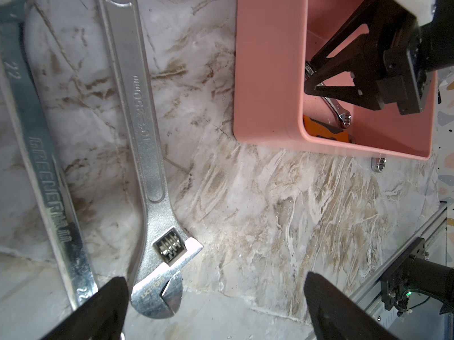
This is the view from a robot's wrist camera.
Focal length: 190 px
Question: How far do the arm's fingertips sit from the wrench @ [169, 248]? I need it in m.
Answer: I estimate 0.068 metres.

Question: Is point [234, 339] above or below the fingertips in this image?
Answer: Point [234, 339] appears below the fingertips in the image.

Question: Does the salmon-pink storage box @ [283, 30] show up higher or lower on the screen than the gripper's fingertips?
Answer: In the 2D image, the salmon-pink storage box @ [283, 30] appears higher than the gripper's fingertips.

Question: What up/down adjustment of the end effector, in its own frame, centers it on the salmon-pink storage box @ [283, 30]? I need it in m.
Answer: You'd move 0.112 metres up.

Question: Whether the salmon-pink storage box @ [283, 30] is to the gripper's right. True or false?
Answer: True.

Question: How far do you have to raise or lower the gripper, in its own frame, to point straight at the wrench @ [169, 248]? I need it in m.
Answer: You'd move 0.028 metres down.

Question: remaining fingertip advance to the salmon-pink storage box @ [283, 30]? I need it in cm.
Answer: 9.2 centimetres or so.

